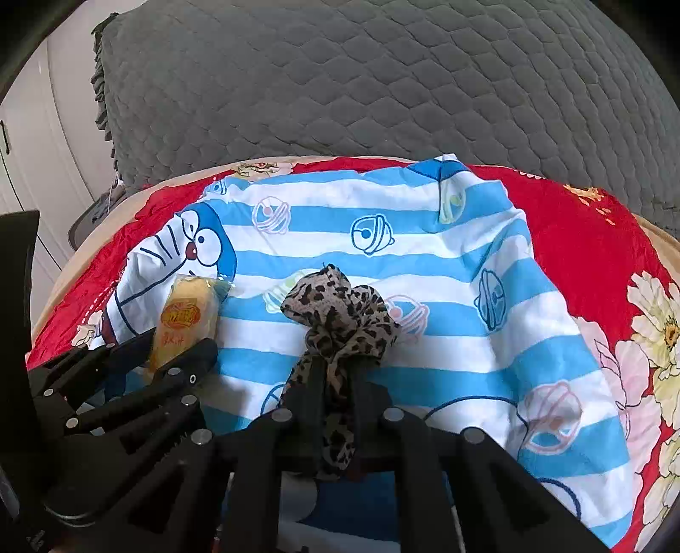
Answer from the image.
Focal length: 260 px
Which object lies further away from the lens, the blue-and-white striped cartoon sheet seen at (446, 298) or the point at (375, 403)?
The blue-and-white striped cartoon sheet seen at (446, 298) sits farther back.
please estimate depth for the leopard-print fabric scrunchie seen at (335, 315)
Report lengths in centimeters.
Its depth is about 11.3 cm.
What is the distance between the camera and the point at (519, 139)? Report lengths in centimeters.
Depth: 29.0 cm.
